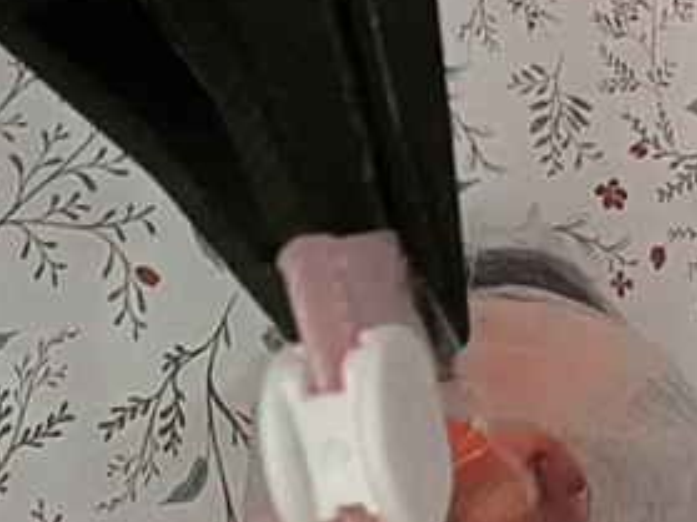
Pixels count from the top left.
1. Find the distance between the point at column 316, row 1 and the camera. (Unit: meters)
Roughly 0.065 m
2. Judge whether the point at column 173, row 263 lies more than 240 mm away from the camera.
Yep
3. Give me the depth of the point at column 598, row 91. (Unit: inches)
Roughly 16.8 in
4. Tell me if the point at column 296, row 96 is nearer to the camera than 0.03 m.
Nope
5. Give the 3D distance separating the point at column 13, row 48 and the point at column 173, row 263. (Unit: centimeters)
Roughly 27.6 cm
